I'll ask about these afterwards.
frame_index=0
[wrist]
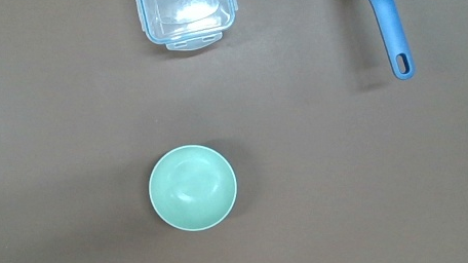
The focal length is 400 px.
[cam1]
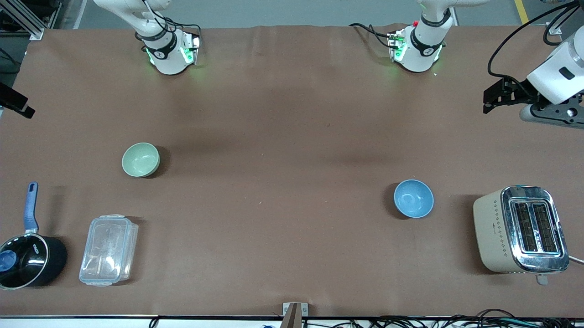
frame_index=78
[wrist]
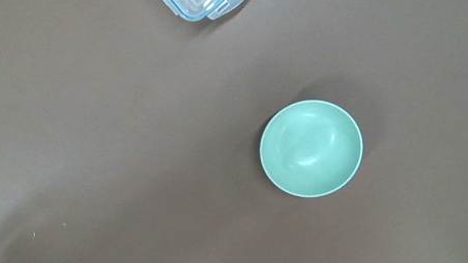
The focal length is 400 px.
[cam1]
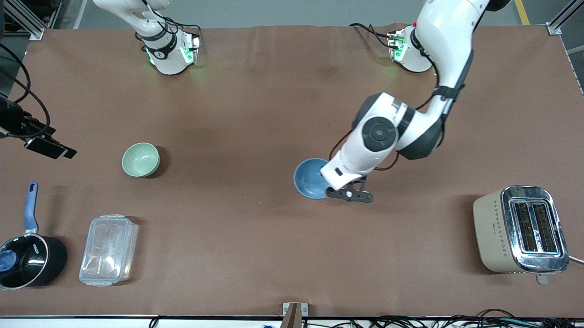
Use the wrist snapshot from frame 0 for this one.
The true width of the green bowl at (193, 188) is 14 centimeters.
